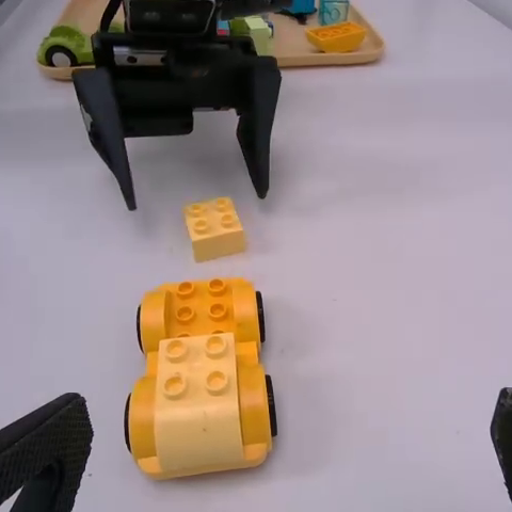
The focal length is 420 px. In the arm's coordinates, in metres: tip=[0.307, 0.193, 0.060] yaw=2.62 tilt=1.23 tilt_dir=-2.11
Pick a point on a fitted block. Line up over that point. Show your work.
Fitted block: at (198, 400)
Going straight down, the gripper lands: below the picture
Error right in the picture ≈ -0.033 m
Error up in the picture ≈ 0.033 m
Picture right, in the arm's axes = (cos(yaw), sin(yaw)) = (cos(2.62), sin(2.62)) = (-0.867, 0.498)
Picture up, in the arm's axes = (-sin(yaw), cos(yaw)) = (-0.498, -0.867)
Move = error right × picture right + error up × picture up = -0.033 × (-0.867, 0.498) + 0.033 × (-0.498, -0.867) = (0.012, -0.045) m
Goal = tip + move = (0.307, 0.193) + (0.012, -0.045) = (0.319, 0.148) m
Distance to move = √(0.012² + (-0.045)²) = 0.047 m
Lined up to begin with (within 0.02 m)? 0.047 ≥ 0.02, so no
